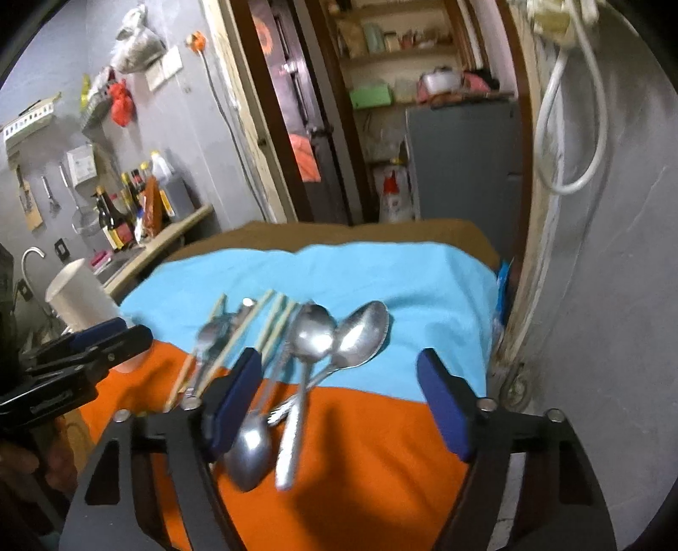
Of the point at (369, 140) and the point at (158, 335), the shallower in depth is the point at (158, 335).
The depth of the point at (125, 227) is 694 mm.
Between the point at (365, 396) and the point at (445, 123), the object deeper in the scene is the point at (445, 123).
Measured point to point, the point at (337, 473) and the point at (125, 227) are 1000 mm apart.
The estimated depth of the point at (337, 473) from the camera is 123 mm.
